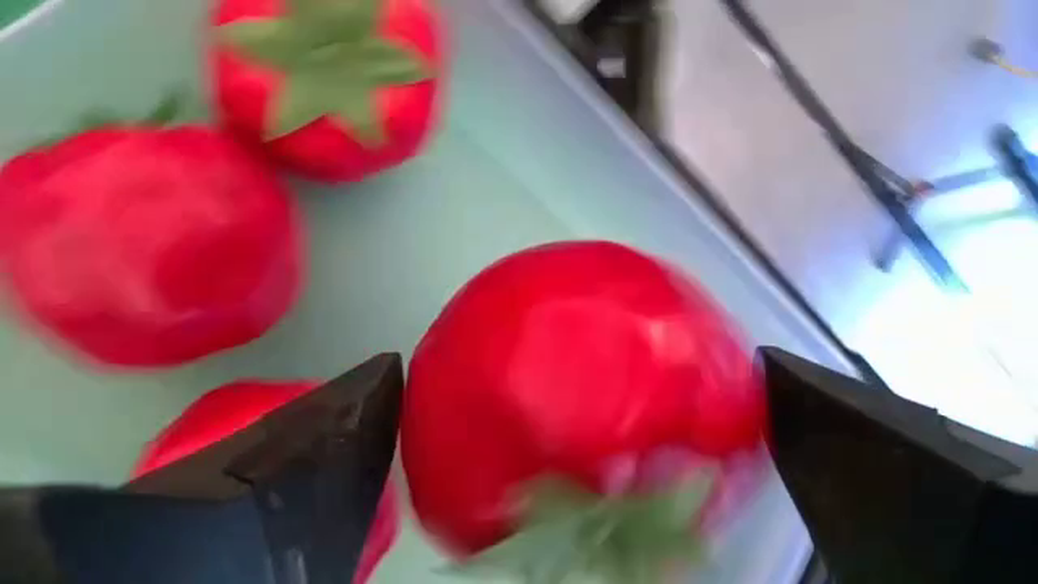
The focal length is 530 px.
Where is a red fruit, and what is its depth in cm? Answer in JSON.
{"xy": [150, 226], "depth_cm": 11.4}
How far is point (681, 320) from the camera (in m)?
0.093
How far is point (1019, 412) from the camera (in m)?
1.803
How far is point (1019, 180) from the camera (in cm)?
193.6
